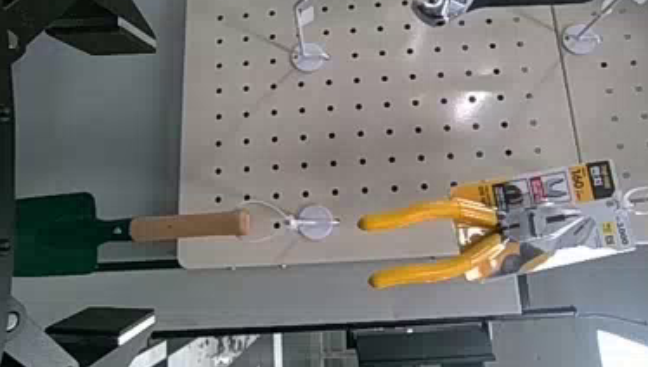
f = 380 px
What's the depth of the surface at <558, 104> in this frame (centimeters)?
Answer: Roughly 37.0 centimeters.
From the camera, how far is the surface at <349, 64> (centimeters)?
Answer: Roughly 39.3 centimeters.
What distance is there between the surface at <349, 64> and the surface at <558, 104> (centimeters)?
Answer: Roughly 21.7 centimeters.
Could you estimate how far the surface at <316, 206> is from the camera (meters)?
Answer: Roughly 0.364 meters.
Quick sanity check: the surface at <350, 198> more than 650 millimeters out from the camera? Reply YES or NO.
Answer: NO.
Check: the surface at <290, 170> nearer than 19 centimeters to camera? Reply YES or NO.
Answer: NO.
